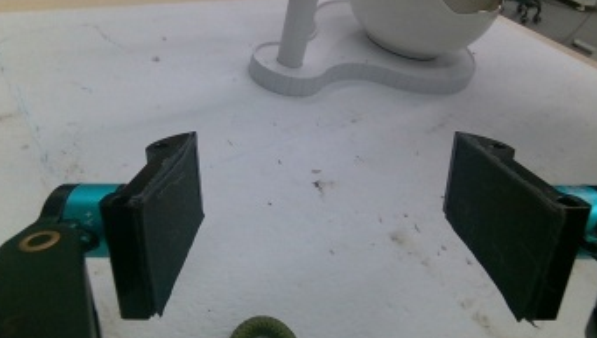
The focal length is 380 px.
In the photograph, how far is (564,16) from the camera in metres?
3.631

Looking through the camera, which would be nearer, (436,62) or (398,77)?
(398,77)

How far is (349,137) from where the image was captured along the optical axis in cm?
25.9

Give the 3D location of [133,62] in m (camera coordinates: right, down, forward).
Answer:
(-0.118, -0.077, 0.266)

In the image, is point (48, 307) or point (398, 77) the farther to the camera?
point (398, 77)

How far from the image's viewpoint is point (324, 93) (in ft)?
0.964

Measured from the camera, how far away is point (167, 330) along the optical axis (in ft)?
0.471

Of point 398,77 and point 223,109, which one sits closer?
point 223,109

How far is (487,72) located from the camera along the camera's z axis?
40.3 cm

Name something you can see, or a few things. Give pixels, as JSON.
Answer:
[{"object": "green cord", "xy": [263, 324]}]

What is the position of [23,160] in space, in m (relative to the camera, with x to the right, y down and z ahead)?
(-0.136, -0.004, 0.183)

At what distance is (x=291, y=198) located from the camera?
206 mm

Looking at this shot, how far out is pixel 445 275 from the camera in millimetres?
193

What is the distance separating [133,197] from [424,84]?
0.301m

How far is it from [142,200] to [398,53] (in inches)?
12.50

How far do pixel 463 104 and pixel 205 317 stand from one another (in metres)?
0.283

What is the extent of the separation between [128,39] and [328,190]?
0.651ft

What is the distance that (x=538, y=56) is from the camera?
0.482 m
